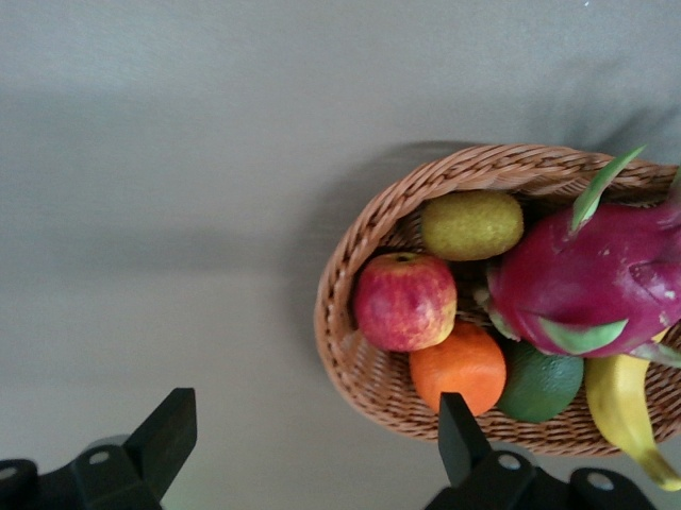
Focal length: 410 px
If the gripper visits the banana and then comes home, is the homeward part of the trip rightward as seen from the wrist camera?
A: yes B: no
B: no

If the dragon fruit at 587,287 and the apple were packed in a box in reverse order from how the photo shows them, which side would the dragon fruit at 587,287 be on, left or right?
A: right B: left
B: left

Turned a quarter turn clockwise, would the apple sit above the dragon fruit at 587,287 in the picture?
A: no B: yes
B: yes

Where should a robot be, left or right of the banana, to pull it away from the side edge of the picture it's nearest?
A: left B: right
A: left

